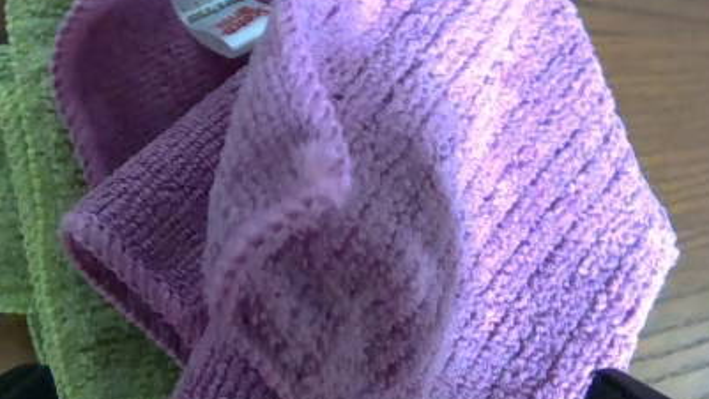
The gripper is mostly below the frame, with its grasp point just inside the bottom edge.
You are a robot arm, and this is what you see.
**What left/right and up/down correction puts the tag @ (221, 15) dead ahead of the jaws (cm)? Round it. Say it as you would aloud.**
two centimetres to the left, five centimetres up

**The green cloth @ (115, 375) right of the gripper? Write 1 for yes and 0 for no.**
0

**After going 20 centimetres forward, am I still short of the tag @ (221, 15)? Write 1 for yes and 0 for no.**
0

**What is the forward (approach-axis) distance from the jaw tips to the green cloth @ (115, 375) (cm)? Round it. Say it as you would aloud.**
two centimetres

